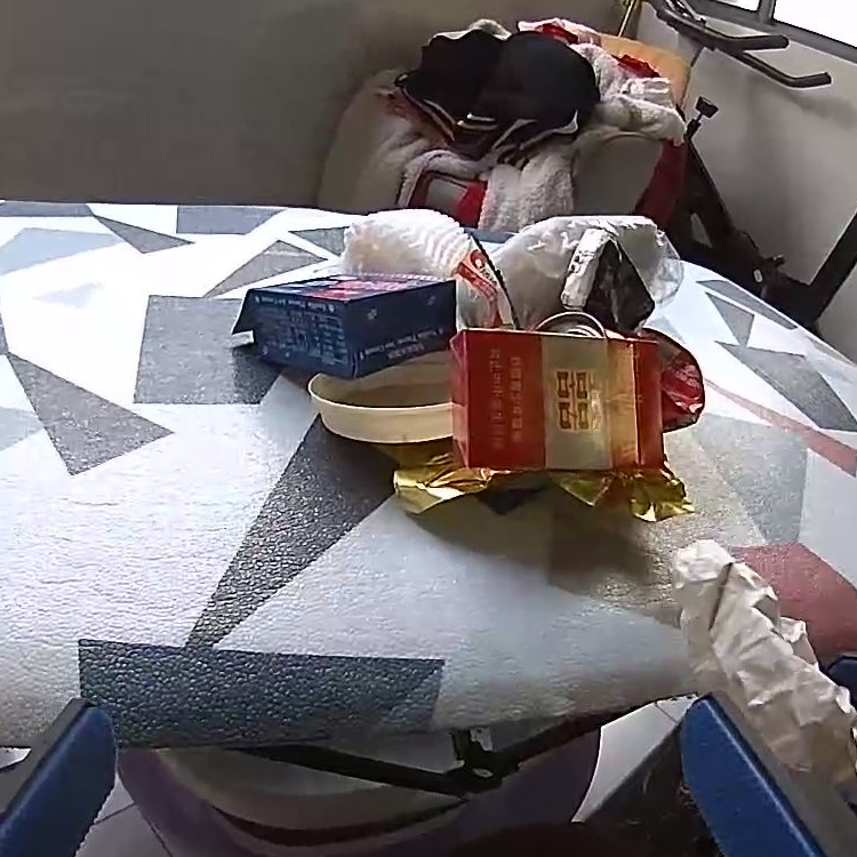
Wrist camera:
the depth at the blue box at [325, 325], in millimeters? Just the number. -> 330
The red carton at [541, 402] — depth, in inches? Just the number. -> 10.8
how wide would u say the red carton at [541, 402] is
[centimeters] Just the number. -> 5.5
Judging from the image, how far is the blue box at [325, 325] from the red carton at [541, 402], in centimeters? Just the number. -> 11.6
